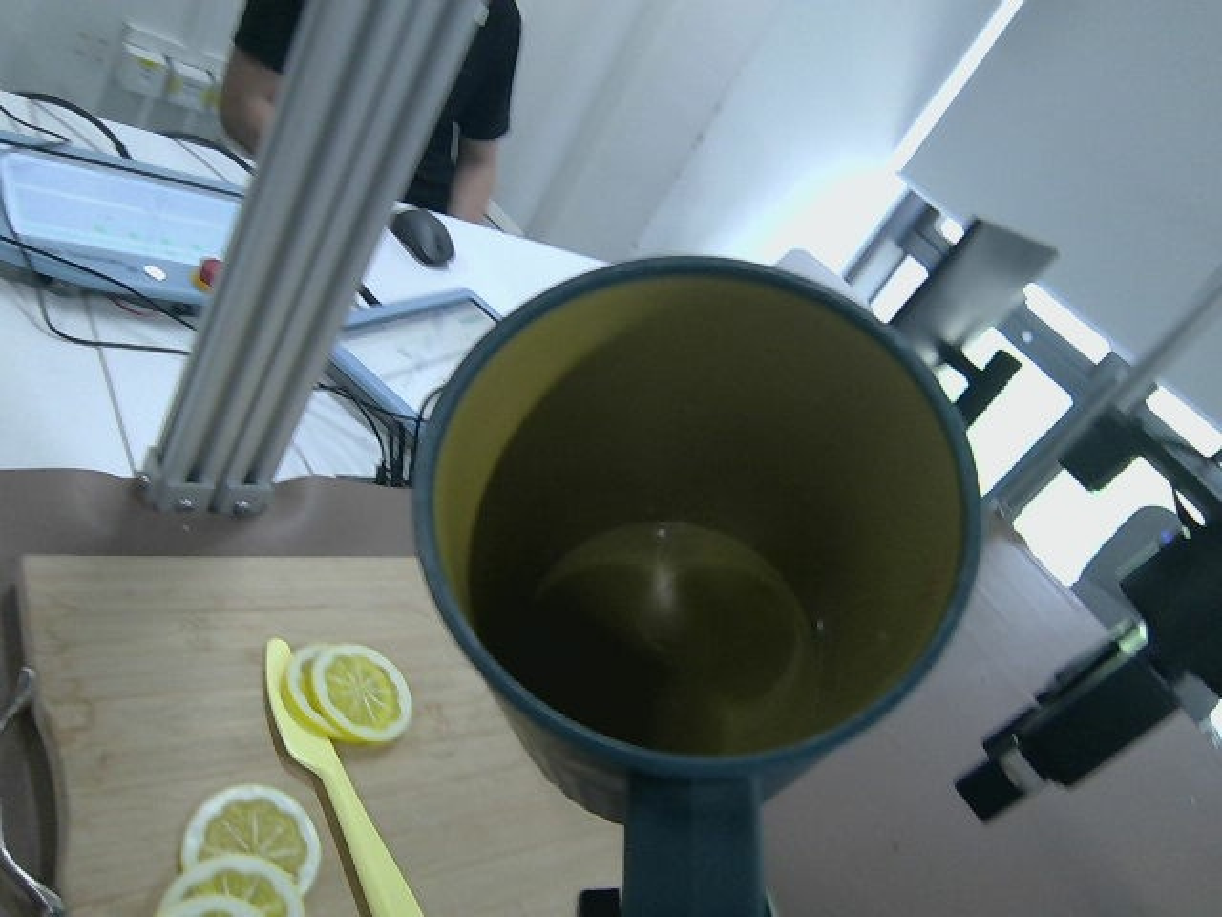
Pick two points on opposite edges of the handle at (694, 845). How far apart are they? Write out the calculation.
Real size ≈ 1.5 cm
Opposite edges: (625, 845), (758, 845)
Size in the image = 758 - 625 = 133 px
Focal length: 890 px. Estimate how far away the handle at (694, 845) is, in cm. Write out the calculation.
Distance from the camera = focal length · real size / size in the image = 890 · 1.5 / 133 = 10.0 cm
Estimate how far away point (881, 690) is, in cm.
11.2
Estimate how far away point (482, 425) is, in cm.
12.8
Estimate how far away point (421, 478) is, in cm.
10.8
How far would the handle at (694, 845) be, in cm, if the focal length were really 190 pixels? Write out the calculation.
Distance from the camera = focal length · real size / size in the image = 190 · 1.5 / 133 = 2.1 cm
